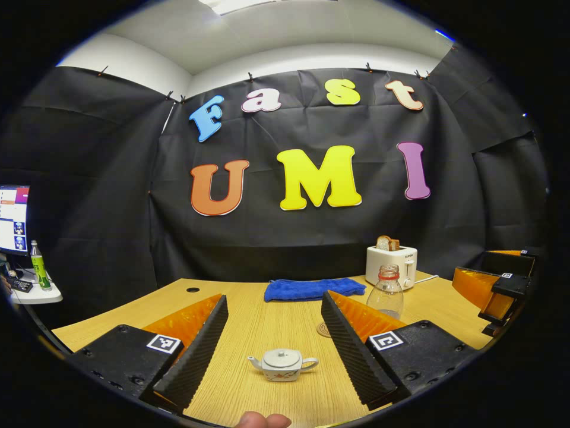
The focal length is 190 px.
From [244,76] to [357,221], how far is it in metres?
1.291

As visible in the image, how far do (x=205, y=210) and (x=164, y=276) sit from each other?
0.464 metres

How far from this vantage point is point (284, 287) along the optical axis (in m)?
0.606

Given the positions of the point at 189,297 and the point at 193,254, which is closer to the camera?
the point at 189,297

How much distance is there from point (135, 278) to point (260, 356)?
2.541 feet

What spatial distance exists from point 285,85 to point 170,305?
4.368 feet

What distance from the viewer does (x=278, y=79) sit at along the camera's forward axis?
91.8 centimetres

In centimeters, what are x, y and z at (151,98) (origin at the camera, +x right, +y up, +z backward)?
(-84.3, 85.4, -76.4)

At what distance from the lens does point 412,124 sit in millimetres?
695

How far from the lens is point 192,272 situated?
2.627 ft

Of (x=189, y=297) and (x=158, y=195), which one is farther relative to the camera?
(x=158, y=195)

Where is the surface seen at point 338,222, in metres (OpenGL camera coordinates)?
(0.210, -0.035, -0.728)

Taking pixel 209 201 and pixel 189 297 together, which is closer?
pixel 189 297

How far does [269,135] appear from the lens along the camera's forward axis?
84.3 cm

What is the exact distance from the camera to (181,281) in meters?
0.679

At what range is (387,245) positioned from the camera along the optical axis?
1.891 ft

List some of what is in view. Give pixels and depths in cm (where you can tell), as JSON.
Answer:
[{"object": "wooden table", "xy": [266, 321], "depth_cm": 40.4}, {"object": "round coaster", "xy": [324, 329]}, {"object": "clear water bottle", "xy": [386, 292]}, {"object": "small white teapot", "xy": [282, 364]}, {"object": "blue cloth", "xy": [313, 289], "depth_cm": 57.2}, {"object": "monitor", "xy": [8, 219]}]

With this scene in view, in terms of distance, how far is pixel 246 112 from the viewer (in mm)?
899
